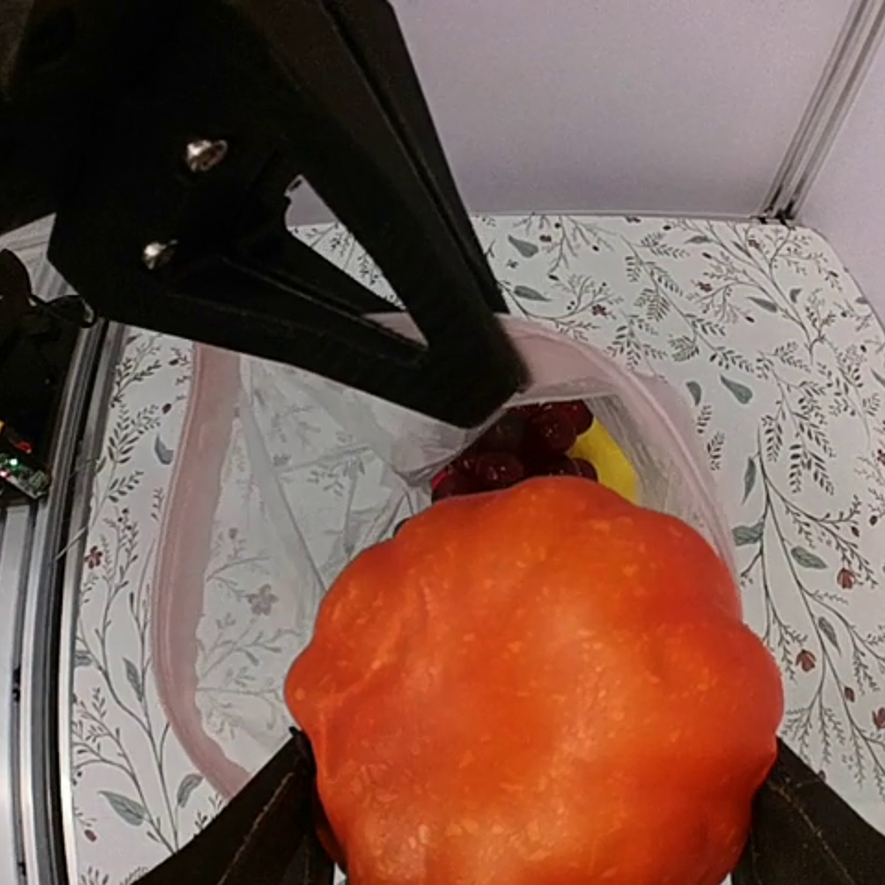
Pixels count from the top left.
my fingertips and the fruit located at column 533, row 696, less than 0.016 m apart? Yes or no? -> No.
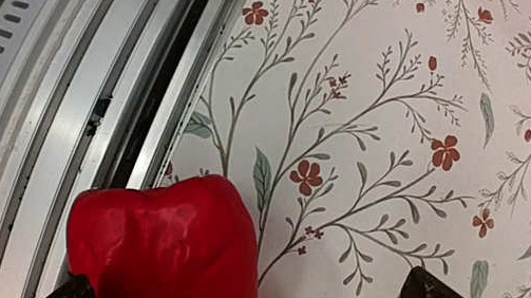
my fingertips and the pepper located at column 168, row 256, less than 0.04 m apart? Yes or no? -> Yes.
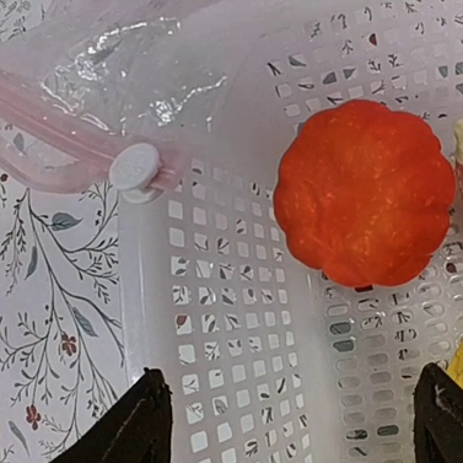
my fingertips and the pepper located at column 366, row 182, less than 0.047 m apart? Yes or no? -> No.
